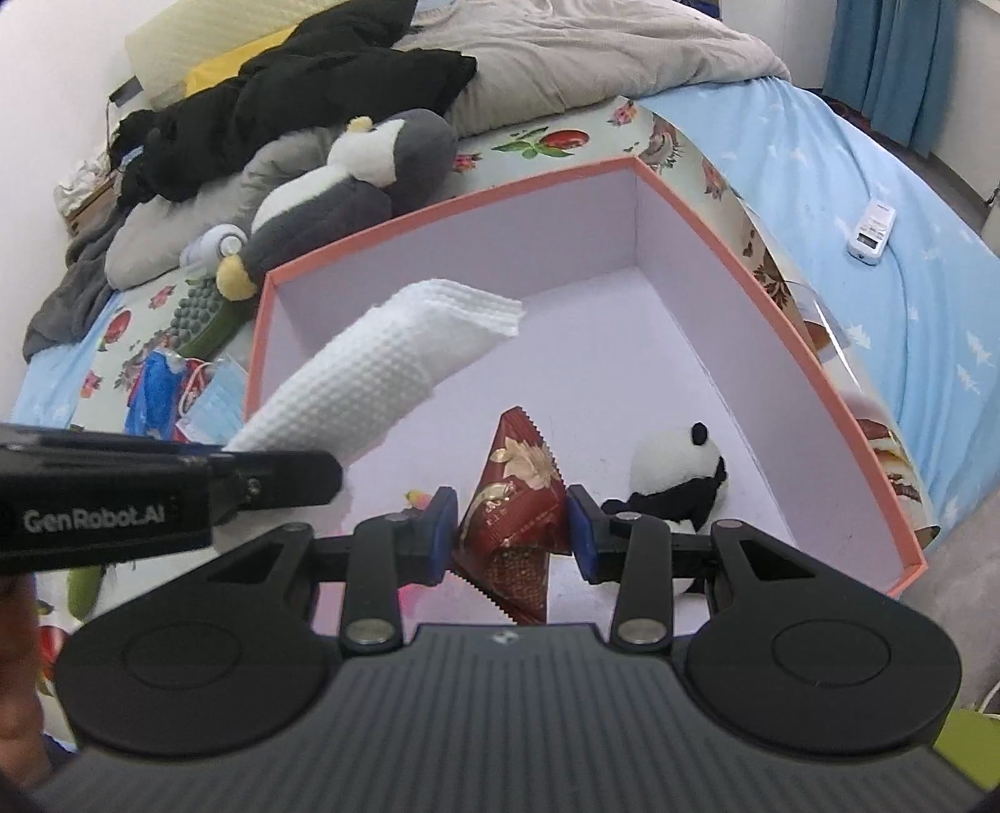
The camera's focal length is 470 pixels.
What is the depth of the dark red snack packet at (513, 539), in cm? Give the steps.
Physical size ≈ 5.2 cm
Opposite edges: (496, 597), (543, 438)
Size in pixels = √((543 − 496)² + (597 − 438)²) = 166 px
Distance from the camera = focal length × physical size ÷ size in pixels = 470 × 5.2 ÷ 166 = 14.7 cm
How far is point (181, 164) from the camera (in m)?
0.564
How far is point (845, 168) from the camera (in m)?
0.450
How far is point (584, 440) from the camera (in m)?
0.324
